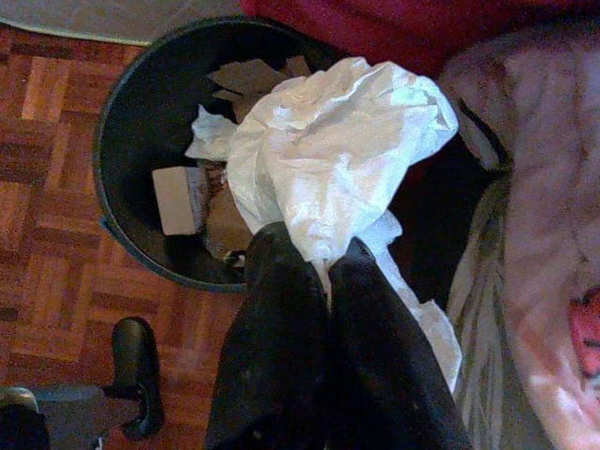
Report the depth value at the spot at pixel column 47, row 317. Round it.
0.66 m
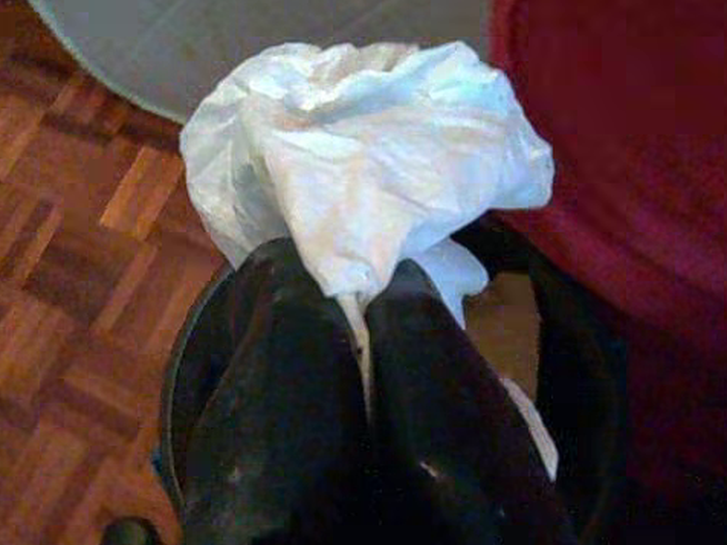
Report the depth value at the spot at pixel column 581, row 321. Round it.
0.39 m
